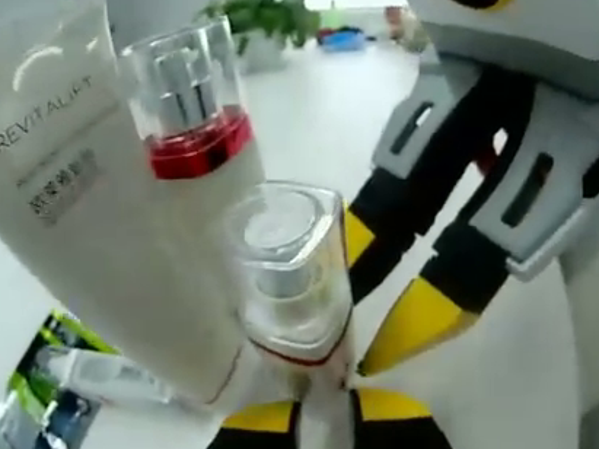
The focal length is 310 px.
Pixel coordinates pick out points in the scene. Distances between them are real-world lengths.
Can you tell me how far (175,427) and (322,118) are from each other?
0.423 metres

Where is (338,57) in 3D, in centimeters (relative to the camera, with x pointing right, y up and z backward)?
(11.7, 53.8, -88.7)

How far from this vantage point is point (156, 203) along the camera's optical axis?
0.295 feet

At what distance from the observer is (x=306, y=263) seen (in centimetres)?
6.2

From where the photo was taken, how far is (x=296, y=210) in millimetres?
67

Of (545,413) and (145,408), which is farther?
(145,408)

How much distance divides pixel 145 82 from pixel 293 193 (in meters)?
0.061

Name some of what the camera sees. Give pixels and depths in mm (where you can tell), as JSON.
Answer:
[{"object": "clear cap", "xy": [193, 104]}, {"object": "thin red ring", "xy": [316, 363]}, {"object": "potted plant", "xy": [263, 5], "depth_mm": 685}, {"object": "white REVITALIFT tube", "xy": [88, 213], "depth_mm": 66}]

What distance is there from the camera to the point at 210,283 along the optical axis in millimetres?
115

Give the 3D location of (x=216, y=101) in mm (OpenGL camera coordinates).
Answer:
(-30, 44, -101)

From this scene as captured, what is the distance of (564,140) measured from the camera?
66 millimetres

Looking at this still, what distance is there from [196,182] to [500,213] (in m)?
0.097

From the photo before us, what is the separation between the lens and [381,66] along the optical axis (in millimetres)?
726

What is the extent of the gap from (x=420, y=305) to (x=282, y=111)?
46.4 cm

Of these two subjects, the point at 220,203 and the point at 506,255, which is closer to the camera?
the point at 506,255

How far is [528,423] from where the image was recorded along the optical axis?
0.105 m

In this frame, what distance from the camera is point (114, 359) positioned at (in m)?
0.145
